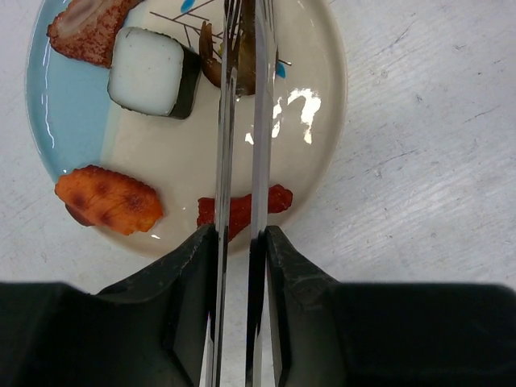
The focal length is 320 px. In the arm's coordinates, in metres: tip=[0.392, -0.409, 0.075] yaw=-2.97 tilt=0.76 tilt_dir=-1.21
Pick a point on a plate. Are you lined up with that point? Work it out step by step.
Plate: at (81, 129)
Going straight down, the gripper lands at: (255, 215)
Gap right in the image ≈ -0.124 m
Gap up in the image ≈ 0.054 m
Image right, in the arm's axes = (cos(yaw), sin(yaw)) = (cos(-2.97), sin(-2.97)) = (-0.985, -0.171)
Image up, in the arm's axes = (-sin(yaw), cos(yaw)) = (0.171, -0.985)
Move = gap right * image right + gap up * image up = -0.124 * (-0.985, -0.171) + 0.054 * (0.171, -0.985) = (0.131, -0.032) m
New position = tip + move = (0.392, -0.409) + (0.131, -0.032) = (0.523, -0.441) m
Length of the move = sqrt(0.131^2 + (-0.032)^2) = 0.135 m
Lined up (within 0.02 m)? 0.135 >= 0.02, so no
